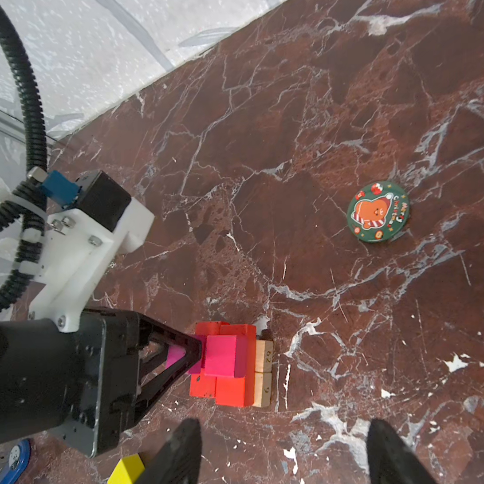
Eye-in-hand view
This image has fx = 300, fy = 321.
[request] From the viewpoint of someone standing in front of the camera but facing toward the lens, on which side, left or right, does the pink-magenta cube at <224, 347> sit relative to the round green badge?
[reply] Right.
[request] Going from the bottom of the image toward the top, which do you get to later: the pink-magenta cube at <224, 347> or the round green badge?
[reply] The round green badge.
[request] After a top-bottom mirror of this image, would the round green badge sit in the left or right half?
[reply] Right.
